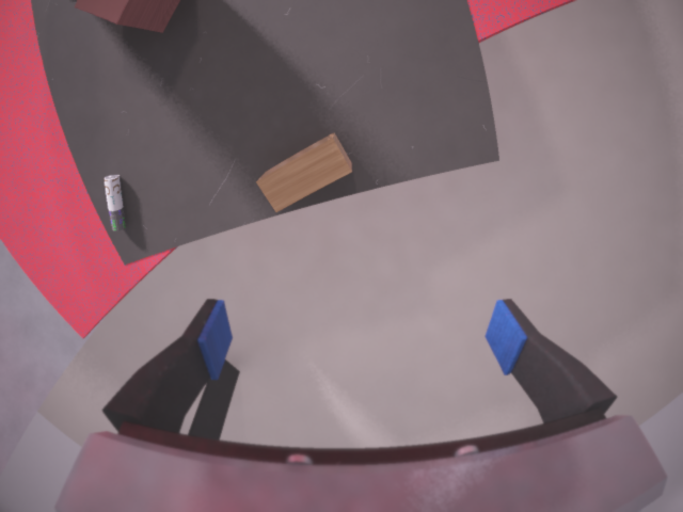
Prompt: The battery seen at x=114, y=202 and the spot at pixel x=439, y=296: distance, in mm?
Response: 1213mm

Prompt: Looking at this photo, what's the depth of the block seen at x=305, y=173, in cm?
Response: 20.7cm

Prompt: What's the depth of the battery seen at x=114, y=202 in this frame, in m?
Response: 0.232m

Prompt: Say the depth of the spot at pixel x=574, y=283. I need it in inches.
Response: 48.6in

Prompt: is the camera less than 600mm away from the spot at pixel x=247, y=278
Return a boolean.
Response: false

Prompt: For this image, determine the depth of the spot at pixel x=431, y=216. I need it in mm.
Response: 1097mm

